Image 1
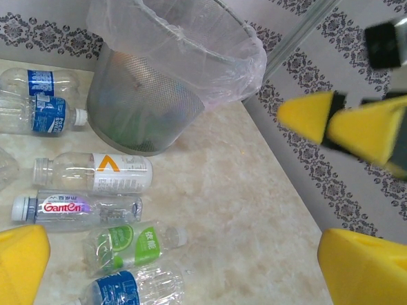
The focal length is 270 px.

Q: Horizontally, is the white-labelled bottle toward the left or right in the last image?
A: Left
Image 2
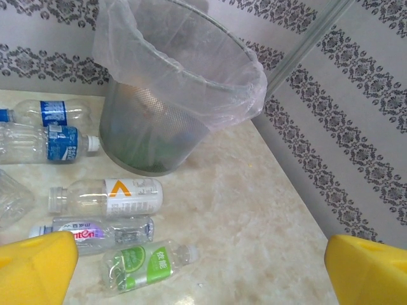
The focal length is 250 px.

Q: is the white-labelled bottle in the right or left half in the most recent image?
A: Left
